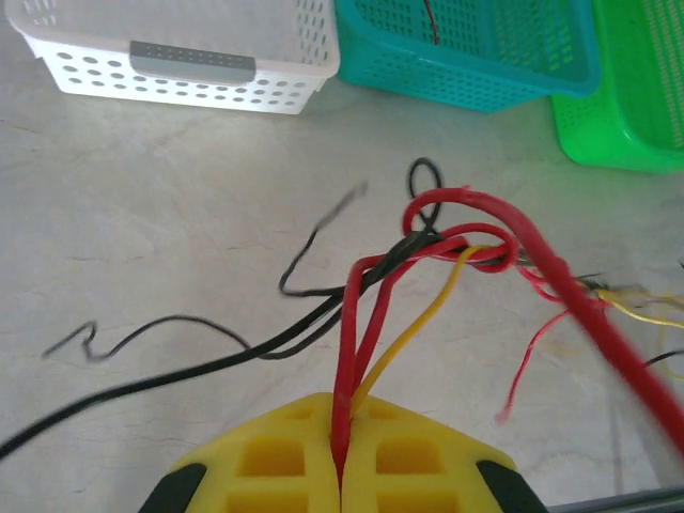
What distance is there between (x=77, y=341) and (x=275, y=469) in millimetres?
278

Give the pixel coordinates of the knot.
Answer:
(460, 241)

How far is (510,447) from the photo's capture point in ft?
1.297

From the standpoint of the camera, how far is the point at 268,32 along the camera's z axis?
39.0cm

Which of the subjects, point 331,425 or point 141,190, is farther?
point 141,190

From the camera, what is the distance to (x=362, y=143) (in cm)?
40.6

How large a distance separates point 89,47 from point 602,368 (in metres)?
0.548

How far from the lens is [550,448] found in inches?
16.19

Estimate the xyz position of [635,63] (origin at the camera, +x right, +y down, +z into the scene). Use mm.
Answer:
(422, -274, 585)

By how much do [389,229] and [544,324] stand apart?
20.0cm

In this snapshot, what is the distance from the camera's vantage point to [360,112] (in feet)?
1.351

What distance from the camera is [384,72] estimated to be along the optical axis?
0.372m

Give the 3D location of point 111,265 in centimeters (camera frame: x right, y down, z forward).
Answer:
(-16.6, 0.6, 30.9)

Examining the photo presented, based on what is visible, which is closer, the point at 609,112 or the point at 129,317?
the point at 129,317

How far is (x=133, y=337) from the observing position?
0.999 feet

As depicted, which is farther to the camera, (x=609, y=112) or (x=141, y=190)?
(x=609, y=112)

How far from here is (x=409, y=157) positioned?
422mm

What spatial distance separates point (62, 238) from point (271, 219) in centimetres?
15.6
